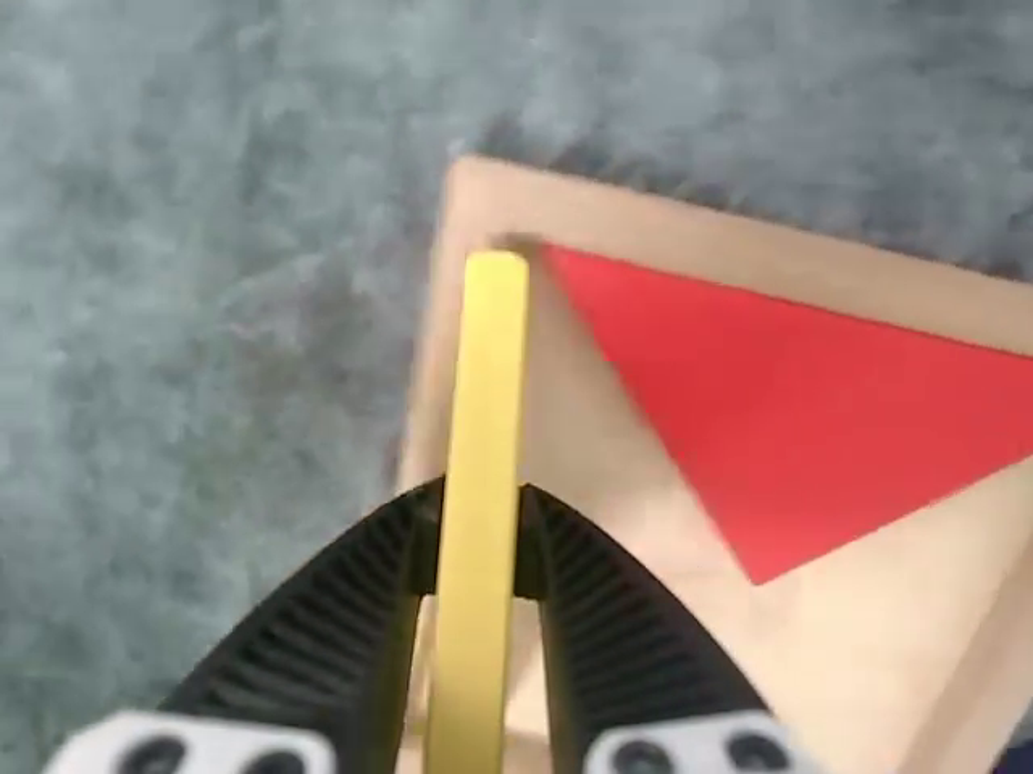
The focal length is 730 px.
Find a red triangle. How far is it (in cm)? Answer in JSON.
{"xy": [812, 423], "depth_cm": 11.5}
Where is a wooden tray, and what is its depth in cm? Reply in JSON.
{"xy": [888, 649], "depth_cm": 13.9}
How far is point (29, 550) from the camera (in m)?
0.149
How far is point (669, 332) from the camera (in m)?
0.112
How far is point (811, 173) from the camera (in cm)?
11.3
